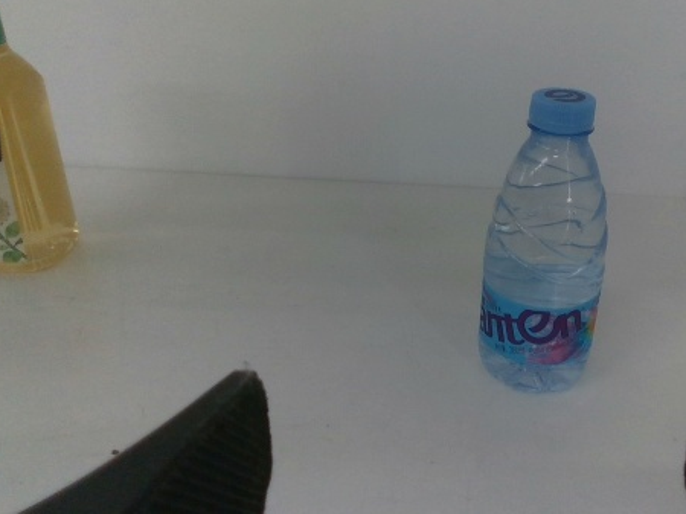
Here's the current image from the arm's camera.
(1) how far is the tea bottle at (11, 163) off the gripper centerline, left or right, in metres? Use signs: + is right.
Solution: -0.287
(2) how far forward must the claw go to be level with the tea bottle at (11, 163)
I need it in metres.
Solution: 0.336
